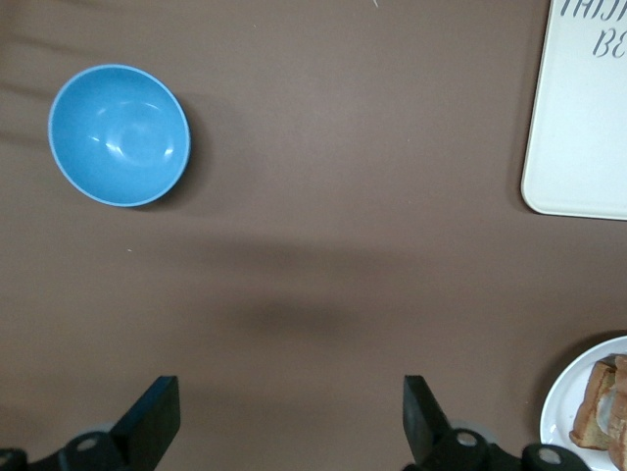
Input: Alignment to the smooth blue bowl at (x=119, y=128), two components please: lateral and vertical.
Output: left by 7.9in and up by 6.3in
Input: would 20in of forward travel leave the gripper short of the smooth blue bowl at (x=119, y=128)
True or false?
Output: false
